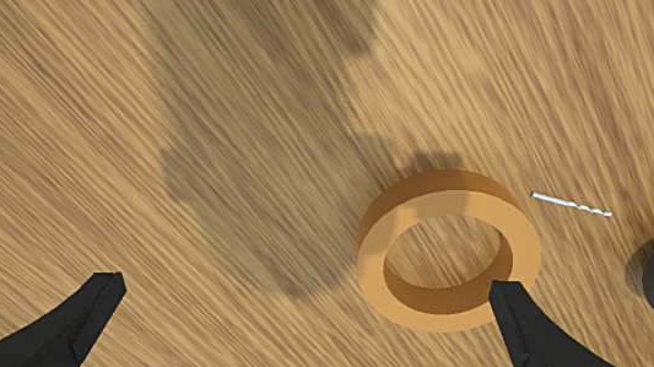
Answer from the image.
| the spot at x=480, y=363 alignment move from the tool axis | Right: 0.113m, down: 0.206m |
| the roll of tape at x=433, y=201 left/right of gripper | Right |
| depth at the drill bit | 0.261m |
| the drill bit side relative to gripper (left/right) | Right |
